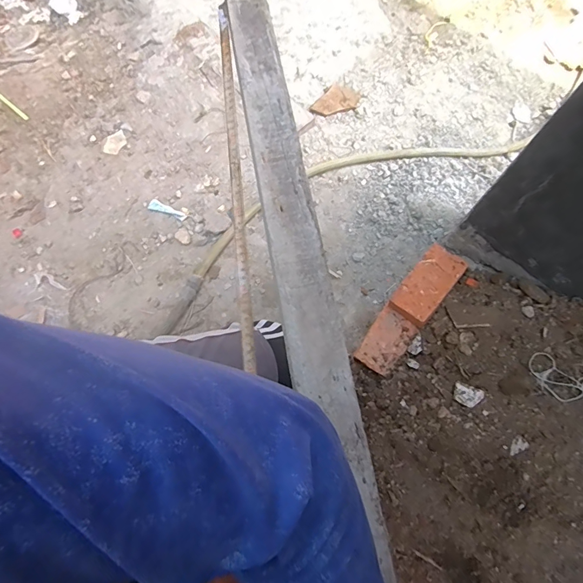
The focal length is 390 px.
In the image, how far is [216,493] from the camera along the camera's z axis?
16.0 cm

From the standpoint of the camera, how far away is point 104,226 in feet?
2.973

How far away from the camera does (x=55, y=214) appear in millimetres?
915

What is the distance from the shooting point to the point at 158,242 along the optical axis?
0.901 metres

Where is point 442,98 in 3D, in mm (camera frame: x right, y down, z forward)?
(430, -551, 1114)

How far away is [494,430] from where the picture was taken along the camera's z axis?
61.0cm

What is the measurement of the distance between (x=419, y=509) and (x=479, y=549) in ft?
0.295

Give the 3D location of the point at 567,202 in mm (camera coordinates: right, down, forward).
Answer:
(399, -128, 564)

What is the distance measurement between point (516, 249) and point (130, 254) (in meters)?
0.790

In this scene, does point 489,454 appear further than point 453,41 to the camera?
No

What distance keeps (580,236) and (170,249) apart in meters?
0.776

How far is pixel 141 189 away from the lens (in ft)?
3.084

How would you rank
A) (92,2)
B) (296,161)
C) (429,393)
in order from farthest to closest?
(92,2), (429,393), (296,161)

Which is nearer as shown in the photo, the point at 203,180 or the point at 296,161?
the point at 296,161

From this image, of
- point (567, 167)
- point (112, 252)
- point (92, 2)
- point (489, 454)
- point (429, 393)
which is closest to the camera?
point (567, 167)

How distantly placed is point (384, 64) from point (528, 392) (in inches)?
38.62

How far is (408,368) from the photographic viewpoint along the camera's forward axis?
0.731 metres

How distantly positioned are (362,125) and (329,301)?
2.597 feet

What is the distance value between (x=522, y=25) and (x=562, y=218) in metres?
1.047

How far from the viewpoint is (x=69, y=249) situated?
88.6 centimetres

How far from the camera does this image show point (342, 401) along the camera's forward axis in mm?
381

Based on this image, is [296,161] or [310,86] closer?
[296,161]

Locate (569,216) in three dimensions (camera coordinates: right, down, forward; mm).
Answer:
(412, -111, 580)
